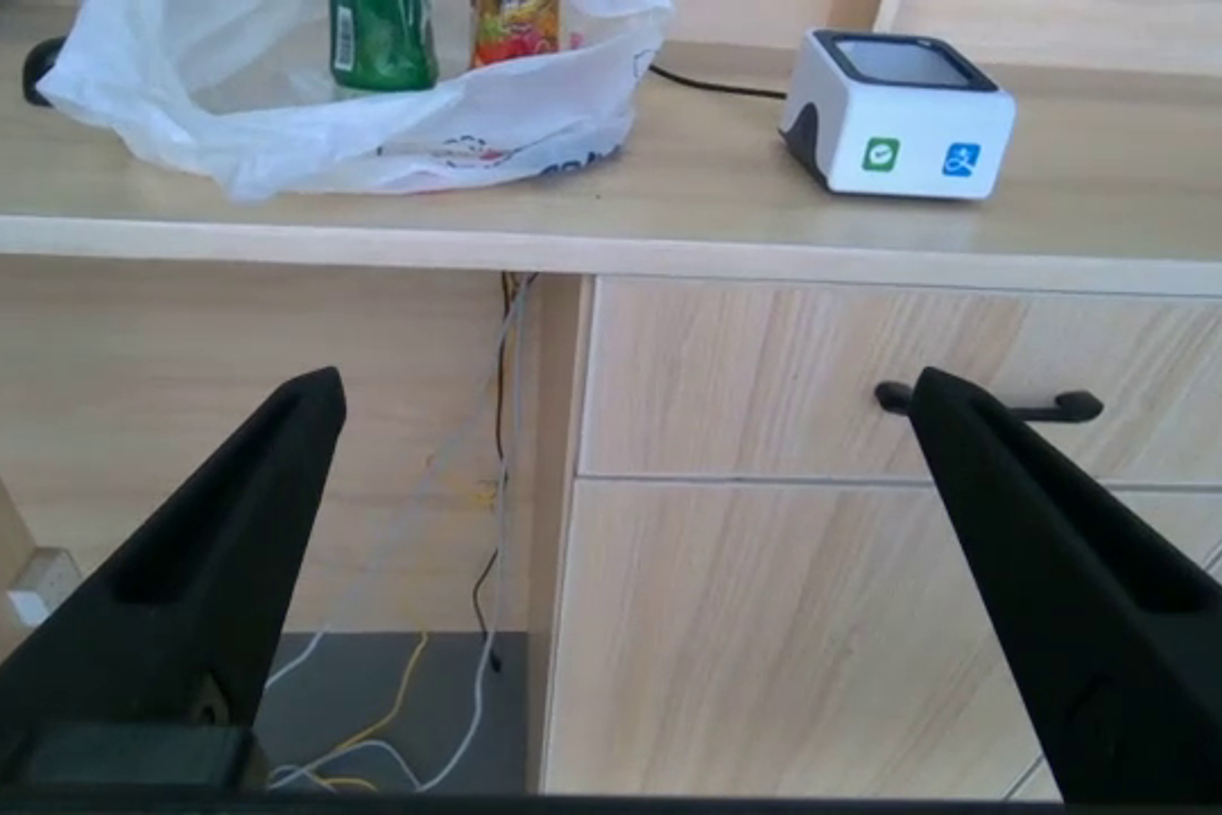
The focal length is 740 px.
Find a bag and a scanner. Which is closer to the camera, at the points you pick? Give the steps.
Bag: pixel (308, 136), depth ≈ 30.1 cm
Scanner: pixel (901, 114), depth ≈ 38.6 cm
Comparison: 30.1 < 38.6
Closer to the camera: bag
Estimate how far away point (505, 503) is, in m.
1.078
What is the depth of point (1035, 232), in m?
0.389
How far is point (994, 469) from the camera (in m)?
0.107
